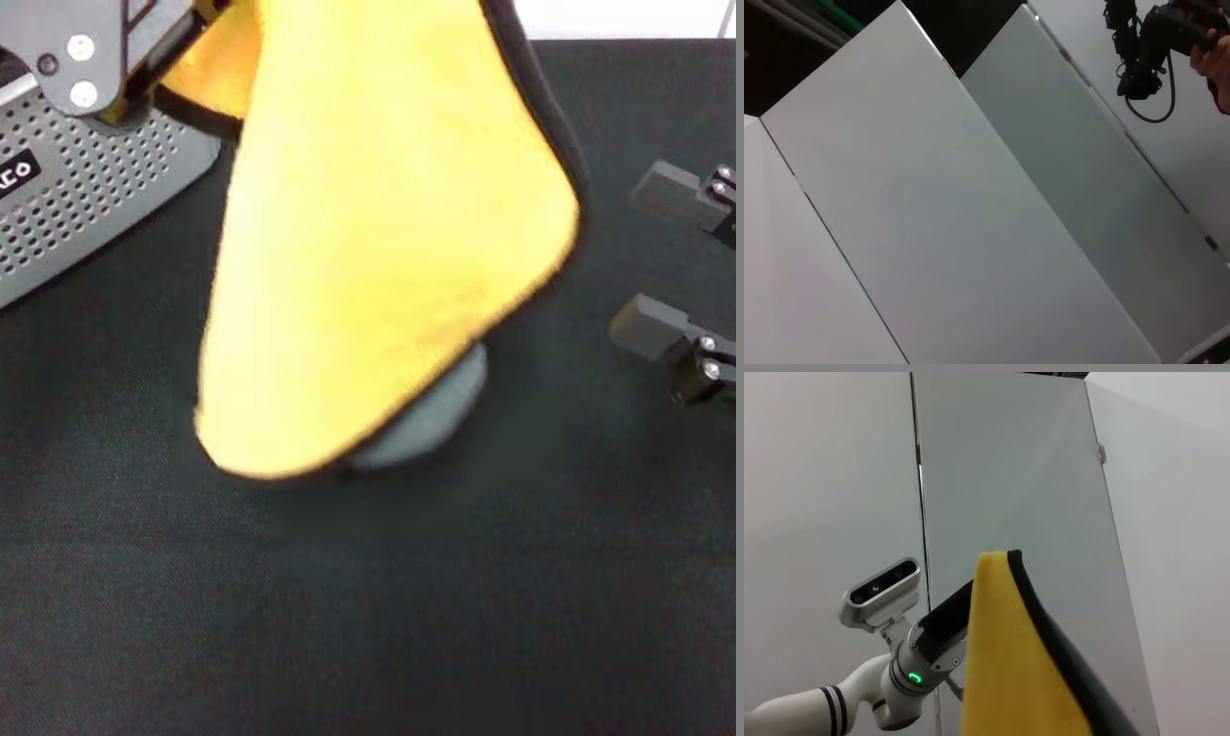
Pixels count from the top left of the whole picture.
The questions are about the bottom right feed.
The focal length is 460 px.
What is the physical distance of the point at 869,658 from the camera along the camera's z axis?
764 millimetres

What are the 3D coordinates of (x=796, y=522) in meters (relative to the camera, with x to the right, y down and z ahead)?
(-0.343, -0.058, 0.815)

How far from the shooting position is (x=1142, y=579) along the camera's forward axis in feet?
2.933

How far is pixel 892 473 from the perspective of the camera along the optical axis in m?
0.887

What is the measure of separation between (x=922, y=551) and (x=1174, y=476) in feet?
1.540

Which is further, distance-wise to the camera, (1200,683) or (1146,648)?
(1146,648)

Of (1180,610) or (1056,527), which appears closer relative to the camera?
(1180,610)

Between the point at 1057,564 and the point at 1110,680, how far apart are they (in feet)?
0.775

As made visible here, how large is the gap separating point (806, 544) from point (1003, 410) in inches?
19.37

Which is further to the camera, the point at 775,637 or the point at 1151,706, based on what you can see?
the point at 1151,706

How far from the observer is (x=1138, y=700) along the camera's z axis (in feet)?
2.795

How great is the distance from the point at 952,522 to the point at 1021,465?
0.658 feet

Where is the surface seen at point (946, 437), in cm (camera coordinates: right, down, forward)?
(-9.2, -24.1, 93.9)

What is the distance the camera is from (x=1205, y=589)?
741 millimetres

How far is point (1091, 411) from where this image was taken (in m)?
1.052

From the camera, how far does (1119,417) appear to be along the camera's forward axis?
955 mm

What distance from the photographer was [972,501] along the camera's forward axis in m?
0.907

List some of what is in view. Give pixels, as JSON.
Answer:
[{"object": "towel", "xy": [1010, 676]}]
